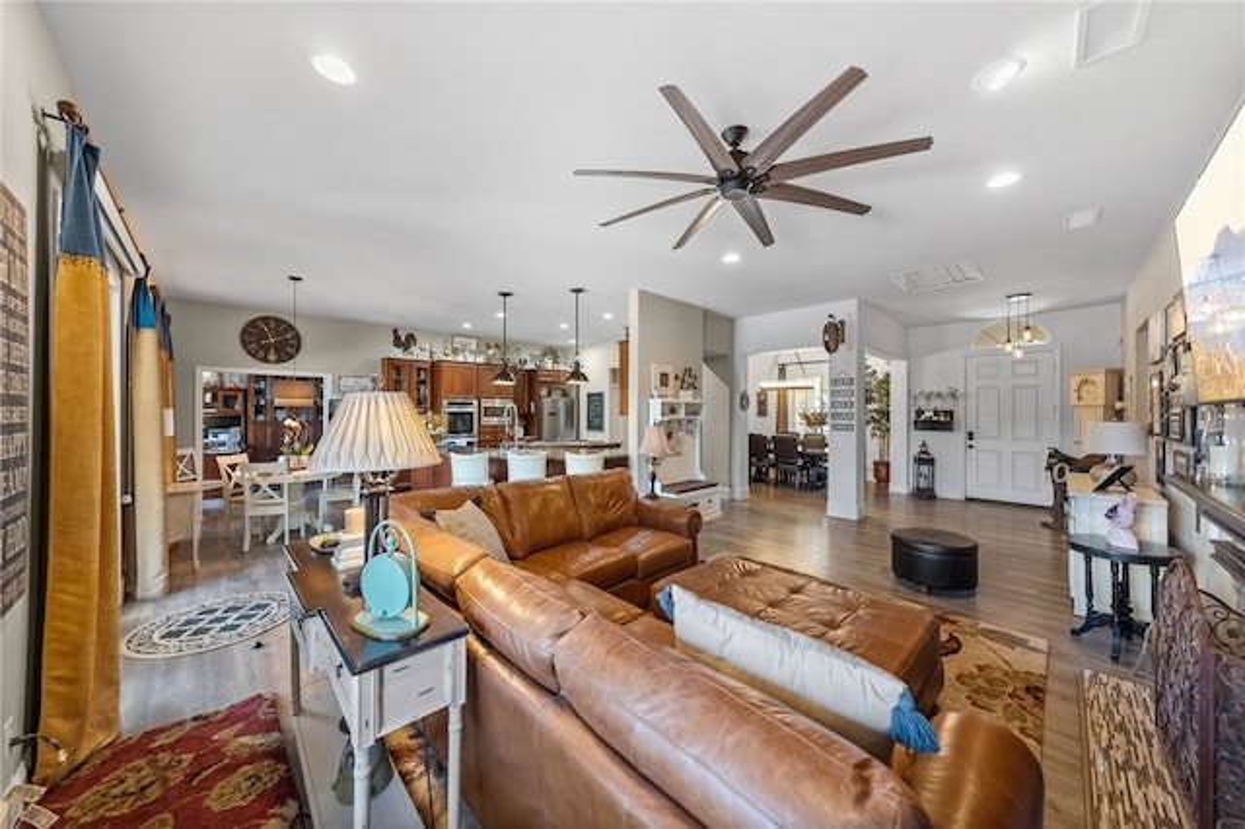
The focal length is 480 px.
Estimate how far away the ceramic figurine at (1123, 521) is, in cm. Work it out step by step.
Opposite edges: (1128, 492), (1131, 551)
Real size ≈ 35.2 cm
Size in pixels = sqrt((1131 - 1128)^2 + (551 - 492)^2) = 59 px
Distance from the camera = focal length * real size / size in pixels = 480 * 35.2 / 59 = 286.4 cm
